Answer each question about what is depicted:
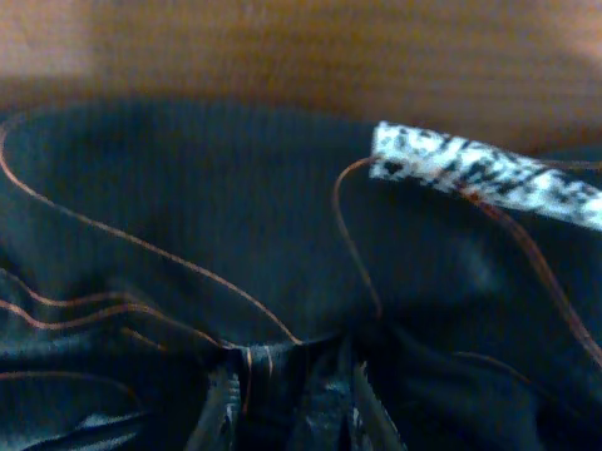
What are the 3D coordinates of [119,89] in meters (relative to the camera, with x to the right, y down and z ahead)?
(-0.033, -0.025, 0.072)

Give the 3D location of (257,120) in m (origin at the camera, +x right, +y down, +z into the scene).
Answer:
(-0.008, -0.019, 0.073)

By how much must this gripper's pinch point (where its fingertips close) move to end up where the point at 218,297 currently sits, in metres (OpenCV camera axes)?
(-0.014, -0.019, -0.009)

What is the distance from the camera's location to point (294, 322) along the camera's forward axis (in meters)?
0.089

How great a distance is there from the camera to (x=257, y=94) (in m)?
0.074

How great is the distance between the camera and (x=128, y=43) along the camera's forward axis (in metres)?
0.068

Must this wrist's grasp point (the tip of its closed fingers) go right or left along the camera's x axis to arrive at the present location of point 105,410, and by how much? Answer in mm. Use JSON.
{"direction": "left", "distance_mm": 41}

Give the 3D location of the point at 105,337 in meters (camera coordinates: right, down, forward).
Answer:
(-0.044, 0.025, 0.090)

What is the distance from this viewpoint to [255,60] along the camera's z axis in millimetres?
70

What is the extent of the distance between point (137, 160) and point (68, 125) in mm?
14

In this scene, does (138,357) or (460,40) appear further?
(138,357)

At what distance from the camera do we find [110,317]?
89mm

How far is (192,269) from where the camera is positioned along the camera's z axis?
0.276 ft

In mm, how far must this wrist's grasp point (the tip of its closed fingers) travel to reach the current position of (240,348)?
13

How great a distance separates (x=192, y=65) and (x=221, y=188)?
0.022 m

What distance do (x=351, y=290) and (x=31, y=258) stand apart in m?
0.067

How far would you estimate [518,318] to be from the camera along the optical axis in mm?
86

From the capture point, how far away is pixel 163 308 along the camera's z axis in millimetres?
88

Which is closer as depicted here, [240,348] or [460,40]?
[460,40]

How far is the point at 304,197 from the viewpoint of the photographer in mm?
79

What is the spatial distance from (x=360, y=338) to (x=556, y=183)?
0.050 meters

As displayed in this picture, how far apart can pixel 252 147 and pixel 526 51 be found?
51 mm

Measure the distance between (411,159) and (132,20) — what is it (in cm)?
5.4
